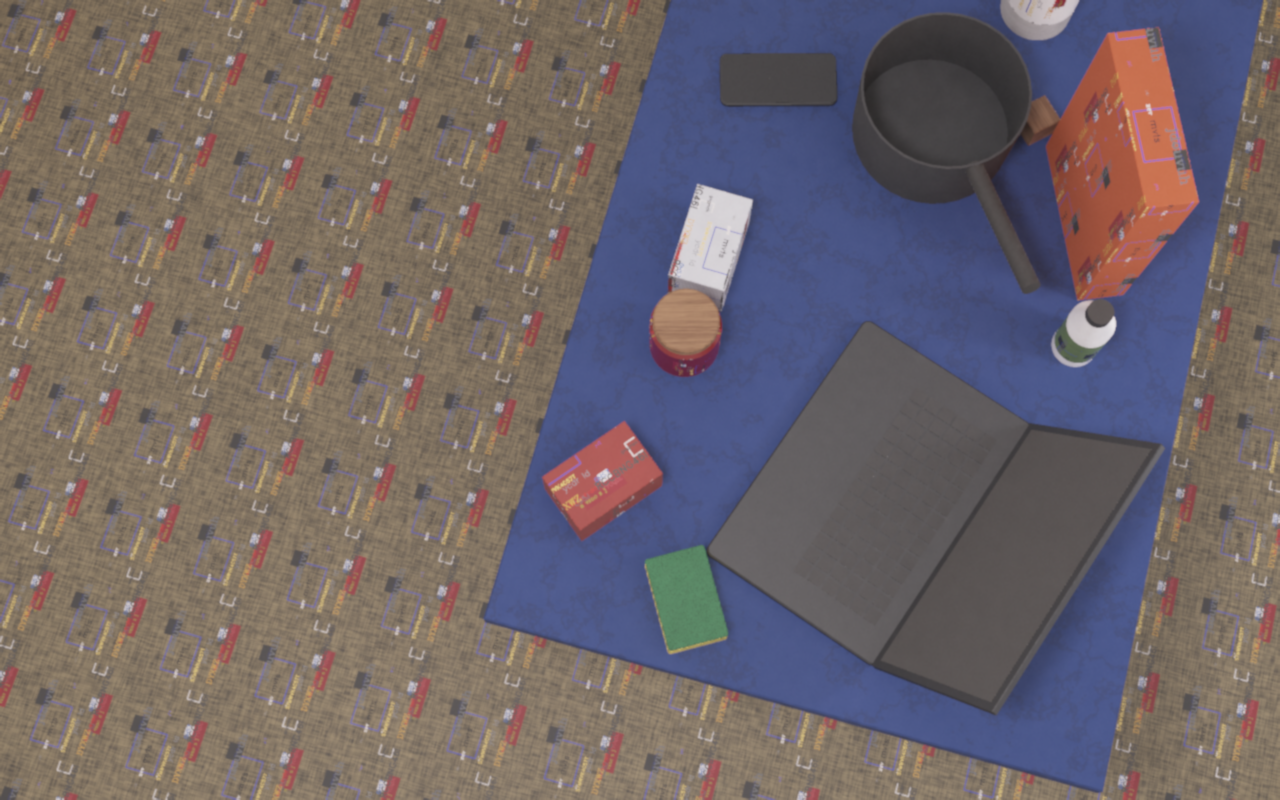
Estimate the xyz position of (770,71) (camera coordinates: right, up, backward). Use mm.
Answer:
(162, 407, -2168)

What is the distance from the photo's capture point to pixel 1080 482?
1911 millimetres

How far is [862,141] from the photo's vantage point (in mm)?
2099

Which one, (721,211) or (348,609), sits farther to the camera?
(348,609)

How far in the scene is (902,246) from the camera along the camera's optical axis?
6.937 feet

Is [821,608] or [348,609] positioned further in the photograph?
[348,609]

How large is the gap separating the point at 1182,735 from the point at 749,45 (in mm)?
1233

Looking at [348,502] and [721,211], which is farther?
[348,502]

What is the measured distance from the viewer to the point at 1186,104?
7.102ft

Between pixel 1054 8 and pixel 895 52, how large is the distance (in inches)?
7.70

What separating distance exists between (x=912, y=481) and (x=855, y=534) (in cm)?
9.2

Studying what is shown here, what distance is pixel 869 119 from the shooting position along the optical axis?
2034mm

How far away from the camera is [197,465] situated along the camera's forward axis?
2719 millimetres

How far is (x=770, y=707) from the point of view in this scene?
8.595 feet

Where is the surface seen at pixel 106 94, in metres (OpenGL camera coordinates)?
(-0.881, 0.504, -2.888)

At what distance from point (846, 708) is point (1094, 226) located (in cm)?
61.5

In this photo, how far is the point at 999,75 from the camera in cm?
212.6
